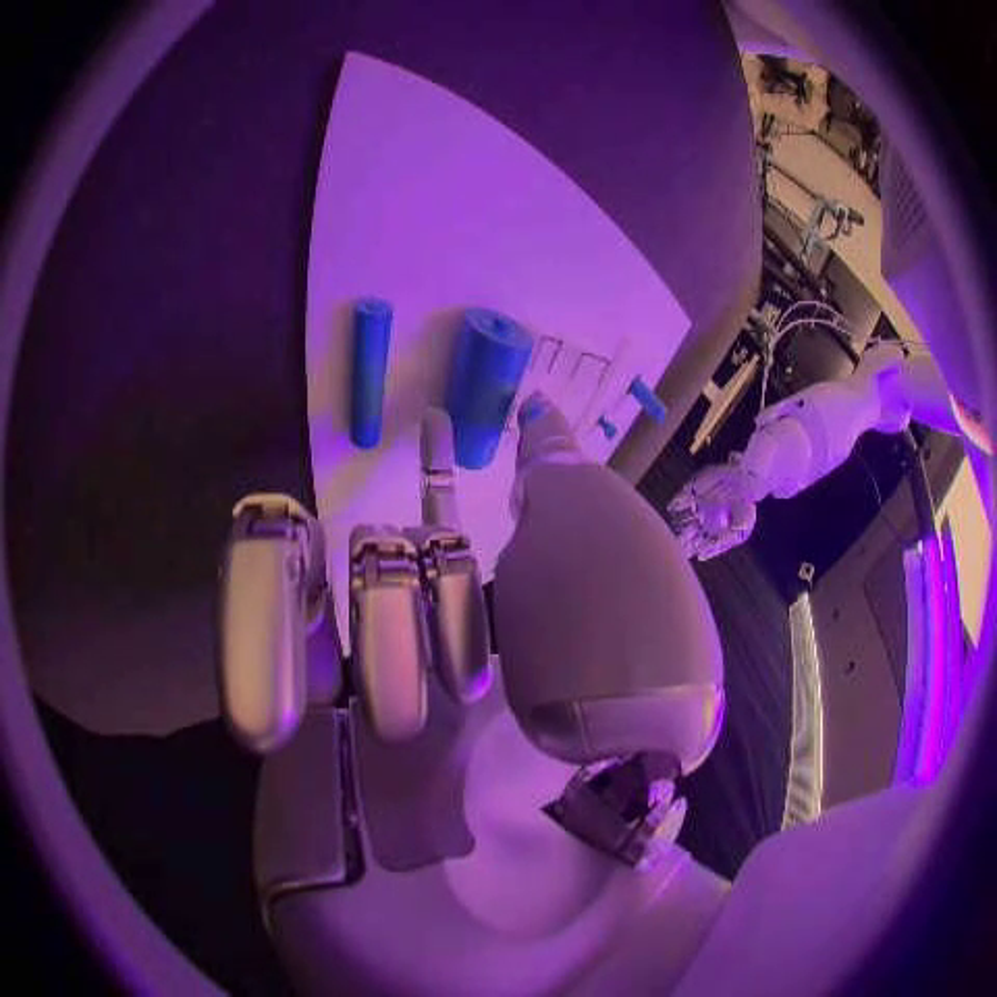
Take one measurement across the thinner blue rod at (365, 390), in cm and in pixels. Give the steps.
Real size: about 4.9 cm
Endpoints: (360, 447), (373, 300)
Size in pixels = sqrt((373 - 360)^2 + (447 - 300)^2) = 148 px
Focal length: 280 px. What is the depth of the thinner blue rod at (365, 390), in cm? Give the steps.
Depth = focal length * real size / size in pixels = 280 * 4.9 / 148 = 9.3 cm
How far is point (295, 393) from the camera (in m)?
0.10
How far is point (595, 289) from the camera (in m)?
0.15
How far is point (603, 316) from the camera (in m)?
0.18
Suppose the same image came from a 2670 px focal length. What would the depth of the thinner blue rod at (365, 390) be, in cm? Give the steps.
Depth = focal length * real size / size in pixels = 2670 * 4.9 / 148 = 88.4 cm
